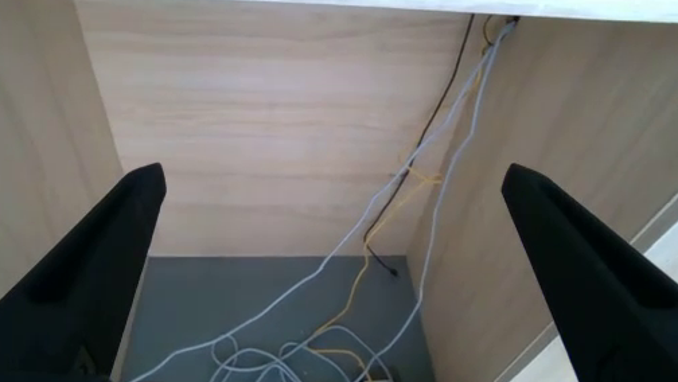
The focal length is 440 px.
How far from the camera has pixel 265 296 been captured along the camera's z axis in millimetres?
1253

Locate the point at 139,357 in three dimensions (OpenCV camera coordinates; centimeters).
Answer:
(-50.2, 42.1, 111.1)

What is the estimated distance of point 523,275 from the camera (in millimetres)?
815

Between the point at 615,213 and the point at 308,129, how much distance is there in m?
0.61

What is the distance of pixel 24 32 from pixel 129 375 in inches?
32.23

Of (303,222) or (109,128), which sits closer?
(109,128)

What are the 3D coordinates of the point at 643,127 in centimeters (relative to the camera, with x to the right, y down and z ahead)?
(36.7, -7.7, 58.7)

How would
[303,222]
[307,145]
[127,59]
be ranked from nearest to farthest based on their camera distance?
[127,59] → [307,145] → [303,222]

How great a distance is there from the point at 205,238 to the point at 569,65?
0.95 m

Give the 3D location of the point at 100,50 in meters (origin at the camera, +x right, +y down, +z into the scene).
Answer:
(-0.450, -0.264, 0.839)

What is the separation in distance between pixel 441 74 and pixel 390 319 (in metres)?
0.66

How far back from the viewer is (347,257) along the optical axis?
1360 mm

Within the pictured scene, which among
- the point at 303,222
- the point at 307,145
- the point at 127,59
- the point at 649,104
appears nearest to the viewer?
the point at 649,104

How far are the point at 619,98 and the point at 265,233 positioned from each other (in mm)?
893

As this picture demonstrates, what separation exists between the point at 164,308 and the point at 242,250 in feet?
0.86

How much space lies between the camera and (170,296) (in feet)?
4.00

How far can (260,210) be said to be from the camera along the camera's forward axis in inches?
47.34

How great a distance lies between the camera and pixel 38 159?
26.15 inches

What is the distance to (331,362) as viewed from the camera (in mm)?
1162

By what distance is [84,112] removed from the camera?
32.39 inches

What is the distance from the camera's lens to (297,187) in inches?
45.63

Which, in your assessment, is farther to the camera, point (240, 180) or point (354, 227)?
point (354, 227)

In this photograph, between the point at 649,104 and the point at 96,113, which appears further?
the point at 96,113
